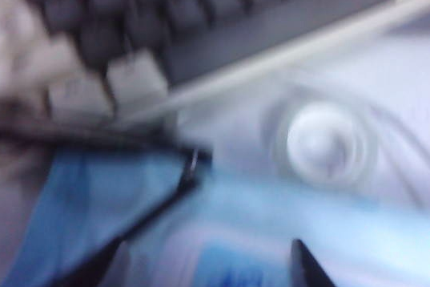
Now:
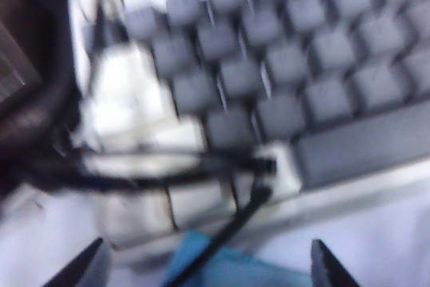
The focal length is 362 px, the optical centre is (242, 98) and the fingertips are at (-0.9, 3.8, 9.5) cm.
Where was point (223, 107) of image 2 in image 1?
[94, 25]
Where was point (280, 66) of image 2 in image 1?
out of view
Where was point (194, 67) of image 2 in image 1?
out of view
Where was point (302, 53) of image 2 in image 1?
out of view
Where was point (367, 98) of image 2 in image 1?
[217, 11]
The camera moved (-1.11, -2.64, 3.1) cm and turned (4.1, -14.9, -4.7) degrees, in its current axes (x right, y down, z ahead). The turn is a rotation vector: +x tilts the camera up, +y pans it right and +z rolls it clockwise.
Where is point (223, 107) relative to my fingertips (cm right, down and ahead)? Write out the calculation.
Match in image 1: (94, 25)
Lens distortion: small
With the camera's turn undone = (94, 25) rotated by (-4.1, 14.9, 4.7) degrees = (201, 48)
Parallax in y = 48 - 107 = -59 px
Pixels from centre = 48 - 98 = -50 px
Depth = (focal length * move down - pixels from centre * move ahead) / parallax = (362 * (-2.64) - (-50) * 3.1) / (-59) = (-955.68 - (-155)) / (-59) = -800.68 / (-59) = 13.6 cm
Right of the camera = (x - centre x) * depth / focal length = (223 - 242) * 13.6 / 362 = -0.7 cm
Down from the camera = (y - centre y) * depth / focal length = (107 - 98) * 13.6 / 362 = 0.3 cm
Offset = (right, down, depth) - fingertips = (-0.7, 0.3, 13.6) - (-0.9, 3.8, 9.5) = (0.2, -3.5, 4.1) cm
Between the fingers? no
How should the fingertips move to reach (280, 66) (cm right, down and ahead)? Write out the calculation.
Match in image 1: out of view, so can't triangulate
Depth ≈ 13.9 cm
Right of the camera = (x - centre x) * depth / focal length = (280 - 242) * 13.9 / 362 = 1.5 cm
Down from the camera = (y - centre y) * depth / focal length = (66 - 98) * 13.9 / 362 = -1.2 cm
Offset = (right, down, depth) - fingertips = (1.5, -1.2, 13.9) - (-0.9, 3.8, 9.5) = (2.4, -5.0, 4.4) cm
Between the fingers? no
